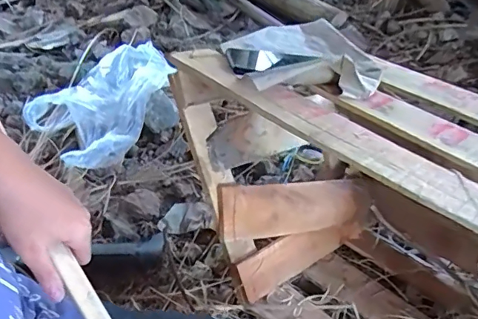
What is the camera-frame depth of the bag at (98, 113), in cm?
96.4
